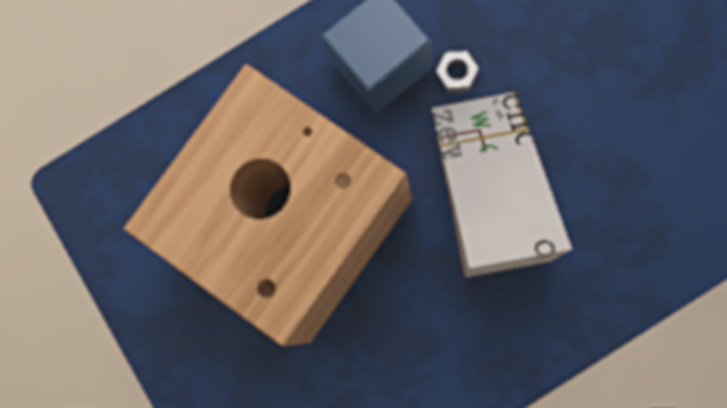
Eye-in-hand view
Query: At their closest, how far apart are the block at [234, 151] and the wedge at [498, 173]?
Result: 2cm.
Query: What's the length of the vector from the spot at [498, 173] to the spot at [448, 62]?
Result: 7cm.
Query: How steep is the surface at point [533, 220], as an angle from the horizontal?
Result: 36°.
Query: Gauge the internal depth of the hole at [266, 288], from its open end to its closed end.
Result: 1cm.
